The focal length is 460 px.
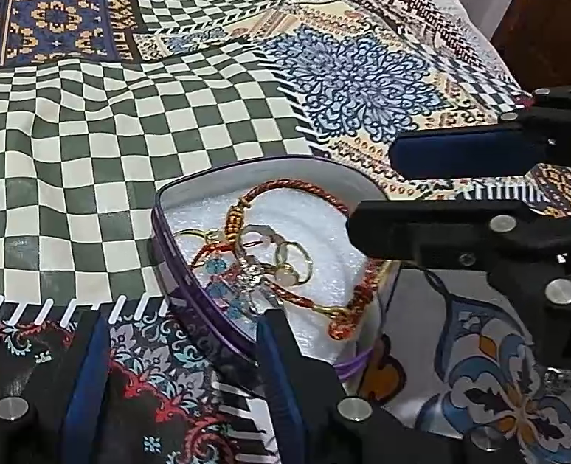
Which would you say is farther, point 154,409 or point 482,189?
point 482,189

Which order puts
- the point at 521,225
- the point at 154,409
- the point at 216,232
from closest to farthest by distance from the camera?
1. the point at 521,225
2. the point at 154,409
3. the point at 216,232

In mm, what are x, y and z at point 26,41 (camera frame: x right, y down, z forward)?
(-185, -142, 273)

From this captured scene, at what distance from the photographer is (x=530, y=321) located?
86 mm

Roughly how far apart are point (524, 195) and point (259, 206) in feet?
0.57

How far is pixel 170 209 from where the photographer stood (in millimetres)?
176

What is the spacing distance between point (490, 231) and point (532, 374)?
0.10 m

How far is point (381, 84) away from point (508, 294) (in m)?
0.24

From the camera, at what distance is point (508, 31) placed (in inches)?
73.48

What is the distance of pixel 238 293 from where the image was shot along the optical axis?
0.17m

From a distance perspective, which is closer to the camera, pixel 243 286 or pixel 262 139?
pixel 243 286

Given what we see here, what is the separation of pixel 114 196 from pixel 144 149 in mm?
33

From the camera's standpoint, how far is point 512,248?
0.322ft

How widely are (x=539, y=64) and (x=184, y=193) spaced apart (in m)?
2.11

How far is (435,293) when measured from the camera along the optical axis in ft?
0.64

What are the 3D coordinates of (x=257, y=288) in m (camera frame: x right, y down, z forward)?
(-0.010, 0.021, 0.169)

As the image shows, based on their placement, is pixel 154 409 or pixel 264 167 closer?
pixel 154 409

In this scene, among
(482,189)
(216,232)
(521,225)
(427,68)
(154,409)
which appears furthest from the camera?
(427,68)

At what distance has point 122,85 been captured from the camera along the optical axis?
259 mm

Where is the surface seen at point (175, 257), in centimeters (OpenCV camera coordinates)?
(-4.0, 0.9, 16.1)

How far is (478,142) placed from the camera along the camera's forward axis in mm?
147

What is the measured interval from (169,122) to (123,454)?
16.9 cm

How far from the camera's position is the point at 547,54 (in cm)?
168.5
